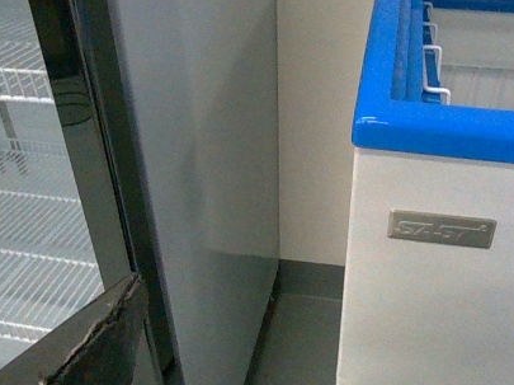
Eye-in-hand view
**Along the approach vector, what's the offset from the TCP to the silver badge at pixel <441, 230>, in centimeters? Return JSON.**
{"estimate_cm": 19.9}

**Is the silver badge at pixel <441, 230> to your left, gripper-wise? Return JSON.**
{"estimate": false}

